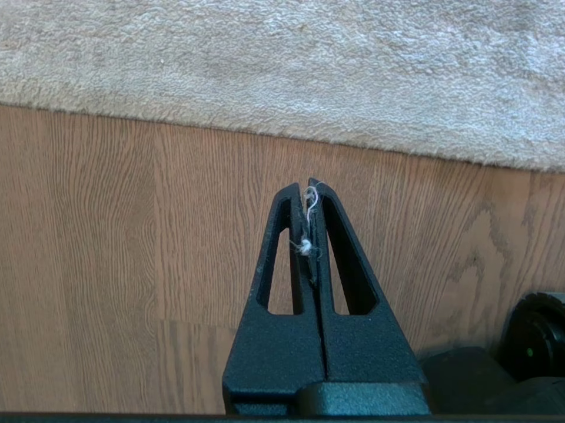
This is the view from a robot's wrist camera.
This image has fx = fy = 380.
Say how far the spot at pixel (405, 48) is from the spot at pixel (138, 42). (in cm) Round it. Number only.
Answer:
27
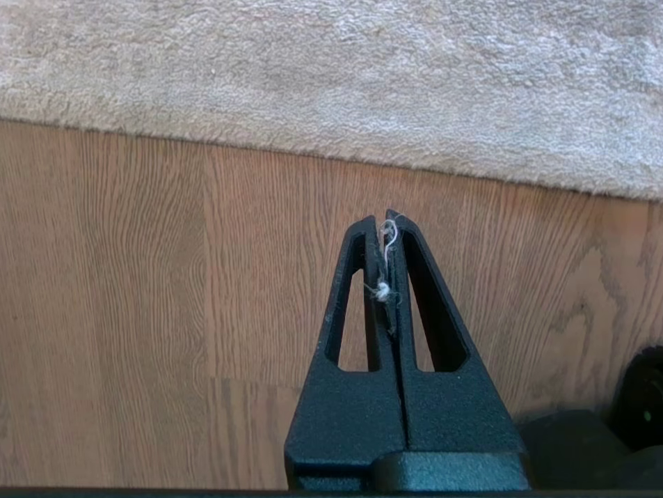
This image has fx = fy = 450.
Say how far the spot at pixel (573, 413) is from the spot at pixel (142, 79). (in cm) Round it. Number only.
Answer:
57
